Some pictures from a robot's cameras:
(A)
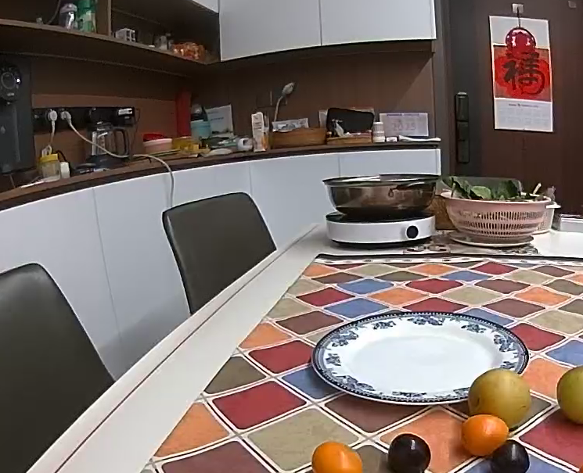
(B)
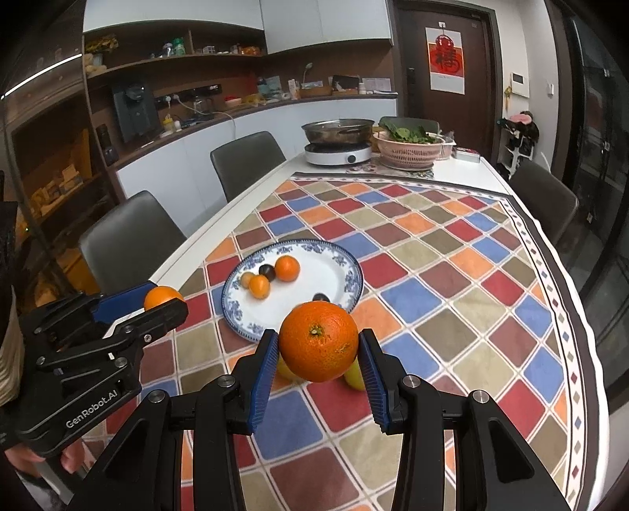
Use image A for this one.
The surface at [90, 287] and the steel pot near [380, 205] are 75 centimetres apart.
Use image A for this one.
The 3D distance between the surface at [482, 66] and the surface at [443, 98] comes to 37 centimetres.
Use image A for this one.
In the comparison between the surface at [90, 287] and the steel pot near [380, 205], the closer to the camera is the steel pot near [380, 205].
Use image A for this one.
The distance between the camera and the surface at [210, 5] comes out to 216 centimetres.
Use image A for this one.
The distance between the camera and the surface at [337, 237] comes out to 106 centimetres.
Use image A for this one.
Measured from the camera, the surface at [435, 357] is 46 centimetres away.
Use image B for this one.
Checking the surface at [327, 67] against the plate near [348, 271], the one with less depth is the plate near [348, 271].
